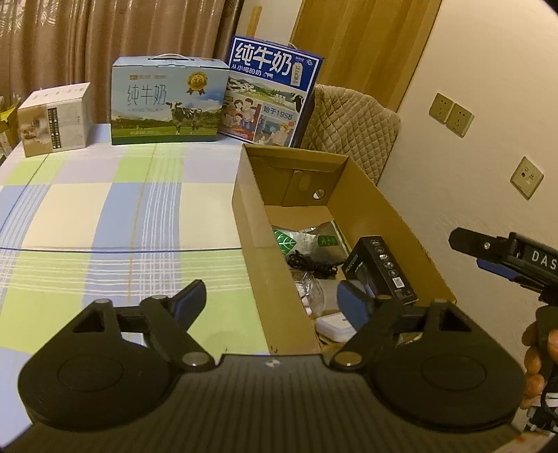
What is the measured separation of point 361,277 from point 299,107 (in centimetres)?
42.9

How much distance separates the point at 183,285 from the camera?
0.34 meters

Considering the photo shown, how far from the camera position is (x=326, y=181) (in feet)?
1.66

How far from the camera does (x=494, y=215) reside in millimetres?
556

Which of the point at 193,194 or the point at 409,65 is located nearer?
the point at 193,194

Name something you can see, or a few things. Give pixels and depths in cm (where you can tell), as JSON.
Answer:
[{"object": "open cardboard box", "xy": [275, 278], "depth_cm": 26.6}, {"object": "small white box", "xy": [56, 118]}, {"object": "blue milk carton", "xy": [271, 91], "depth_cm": 58.1}, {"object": "cow", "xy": [183, 116], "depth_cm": 56.2}, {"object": "table", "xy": [104, 209], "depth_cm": 39.1}]

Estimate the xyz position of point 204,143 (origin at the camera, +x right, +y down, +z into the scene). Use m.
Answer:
(-0.174, -0.200, 0.629)

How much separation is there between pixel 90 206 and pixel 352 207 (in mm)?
485

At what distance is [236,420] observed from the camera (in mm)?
41

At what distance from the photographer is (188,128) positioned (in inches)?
23.16

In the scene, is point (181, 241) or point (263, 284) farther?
point (181, 241)

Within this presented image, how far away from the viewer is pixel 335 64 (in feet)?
2.21

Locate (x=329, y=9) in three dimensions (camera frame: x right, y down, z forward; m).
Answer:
(0.159, -0.596, 0.539)

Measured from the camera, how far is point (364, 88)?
76.1 centimetres

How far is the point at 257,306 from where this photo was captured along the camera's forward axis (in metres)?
0.34

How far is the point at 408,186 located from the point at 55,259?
1.03m

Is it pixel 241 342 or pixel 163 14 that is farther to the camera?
pixel 163 14

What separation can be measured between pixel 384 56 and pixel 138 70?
74.3cm
